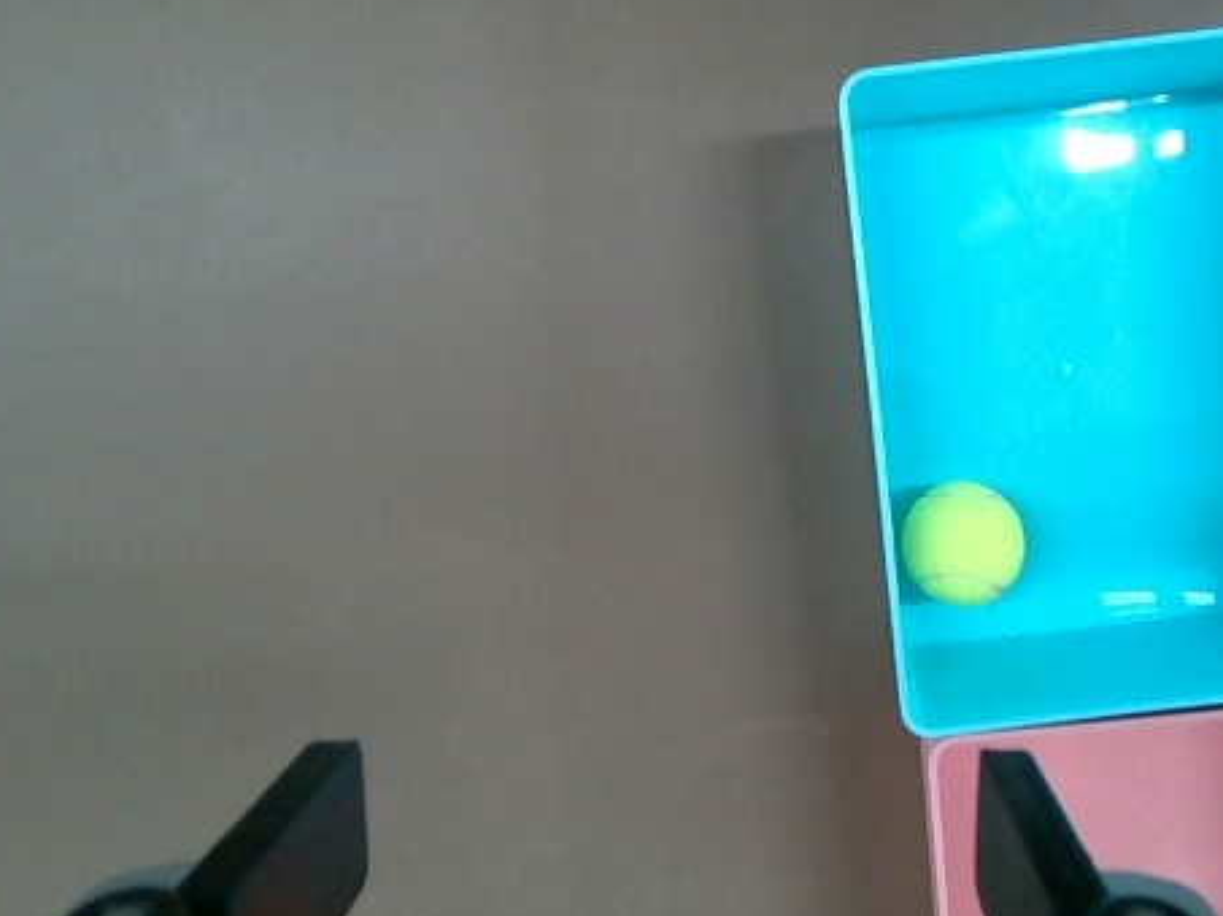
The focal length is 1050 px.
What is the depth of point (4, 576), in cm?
60.5
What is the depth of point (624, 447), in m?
0.60
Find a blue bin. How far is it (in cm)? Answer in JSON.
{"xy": [1110, 239], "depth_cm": 58.4}
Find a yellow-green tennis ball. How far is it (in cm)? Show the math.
Location: (962, 544)
Opposite edges: (963, 482), (963, 603)
Span in pixels = 603 - 482 = 121 px
True span ≈ 6.4 cm
Distance from the camera = focal length · true span / span in pixels = 1050 · 6.4 / 121 = 55.5 cm
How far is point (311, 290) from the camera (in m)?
0.59
